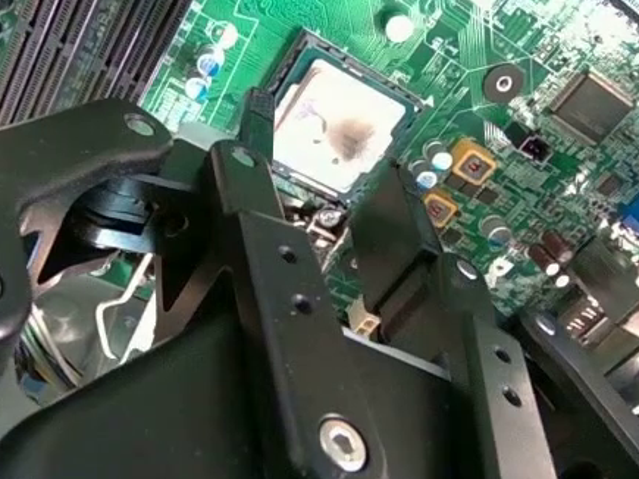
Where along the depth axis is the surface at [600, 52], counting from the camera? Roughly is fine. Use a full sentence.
The scene depth at the surface at [600, 52] is 17 cm.
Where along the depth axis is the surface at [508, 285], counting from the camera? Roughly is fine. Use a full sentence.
The scene depth at the surface at [508, 285] is 21 cm.
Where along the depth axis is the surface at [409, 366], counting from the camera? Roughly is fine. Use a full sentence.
The scene depth at the surface at [409, 366] is 9 cm.
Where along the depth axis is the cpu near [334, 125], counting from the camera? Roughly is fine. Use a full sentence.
The scene depth at the cpu near [334, 125] is 16 cm.
